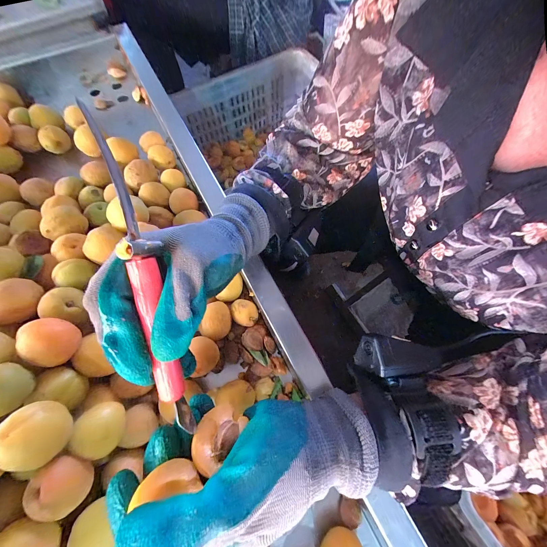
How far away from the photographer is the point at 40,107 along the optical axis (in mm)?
376

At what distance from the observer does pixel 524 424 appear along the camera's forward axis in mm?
179

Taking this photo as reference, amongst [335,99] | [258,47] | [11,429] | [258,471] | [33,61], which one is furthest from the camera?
[258,47]

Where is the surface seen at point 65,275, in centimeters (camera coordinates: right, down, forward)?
(-22.1, 0.2, 26.2)

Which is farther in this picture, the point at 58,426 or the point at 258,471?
the point at 58,426

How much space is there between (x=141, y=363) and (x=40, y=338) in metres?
0.142

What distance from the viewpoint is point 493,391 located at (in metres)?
0.190

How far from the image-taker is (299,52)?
2.186 ft

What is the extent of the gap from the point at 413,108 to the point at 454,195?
77mm

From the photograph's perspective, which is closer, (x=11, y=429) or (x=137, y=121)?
(x=11, y=429)

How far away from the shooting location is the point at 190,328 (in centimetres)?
14.4

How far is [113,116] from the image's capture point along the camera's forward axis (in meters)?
0.434

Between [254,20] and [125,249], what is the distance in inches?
30.66

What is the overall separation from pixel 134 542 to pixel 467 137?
0.290 metres

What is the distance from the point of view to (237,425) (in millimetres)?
183

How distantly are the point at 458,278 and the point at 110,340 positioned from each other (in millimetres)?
287

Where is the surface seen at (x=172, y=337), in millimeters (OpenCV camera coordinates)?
(-57, 36, 140)

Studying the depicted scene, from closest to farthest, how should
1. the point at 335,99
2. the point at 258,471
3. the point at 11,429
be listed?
the point at 258,471, the point at 11,429, the point at 335,99

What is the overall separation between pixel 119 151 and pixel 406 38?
368mm

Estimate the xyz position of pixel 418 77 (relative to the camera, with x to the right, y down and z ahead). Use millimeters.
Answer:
(106, -144, 182)

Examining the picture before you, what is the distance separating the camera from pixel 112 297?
0.140 metres

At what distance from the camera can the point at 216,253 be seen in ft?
0.552

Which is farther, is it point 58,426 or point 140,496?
point 58,426
